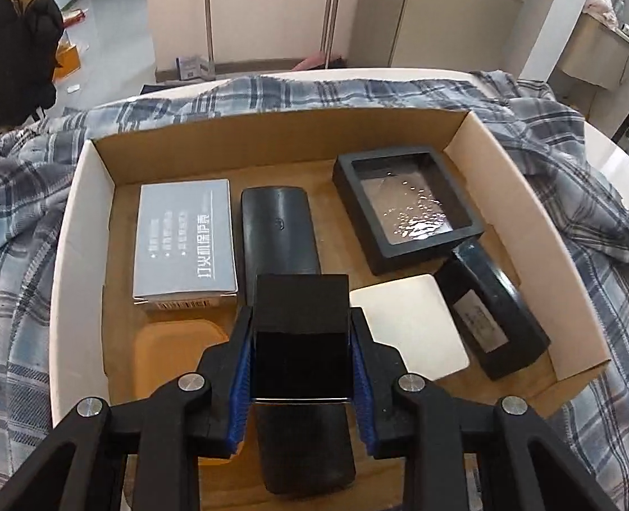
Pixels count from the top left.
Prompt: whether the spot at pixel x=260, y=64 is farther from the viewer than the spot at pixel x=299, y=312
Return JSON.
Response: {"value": true}

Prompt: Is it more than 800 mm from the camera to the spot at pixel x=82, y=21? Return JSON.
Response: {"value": true}

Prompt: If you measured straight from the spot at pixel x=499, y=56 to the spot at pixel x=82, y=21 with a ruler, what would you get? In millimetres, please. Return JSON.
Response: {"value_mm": 2983}

